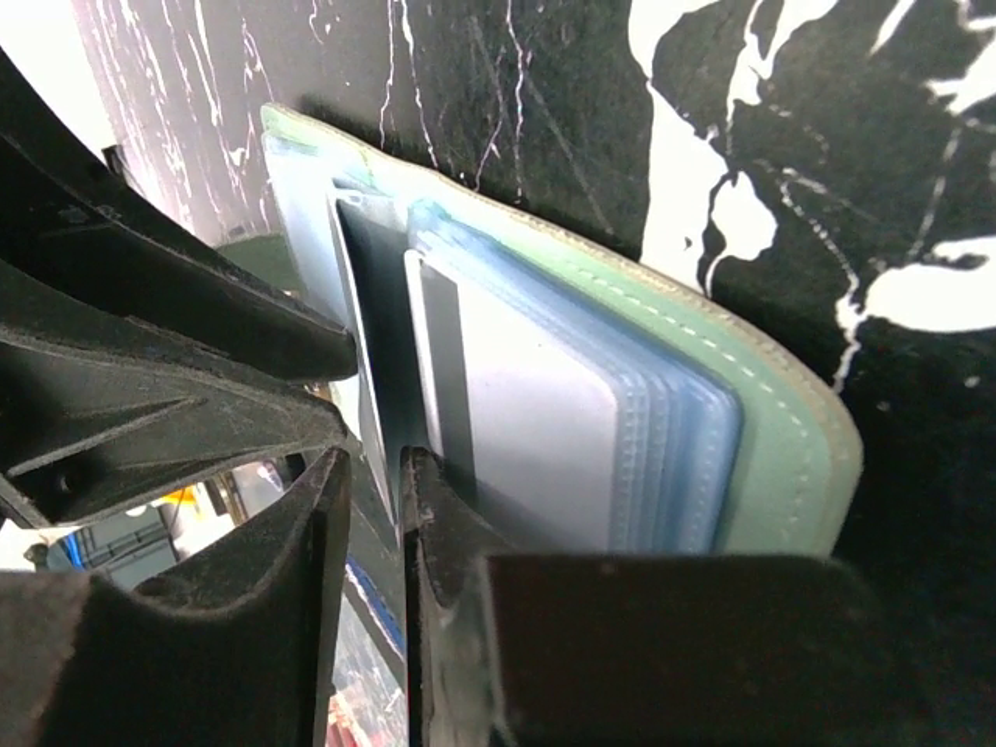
* **distance, fingertips to the holder at 788,452:** 0.093 metres.
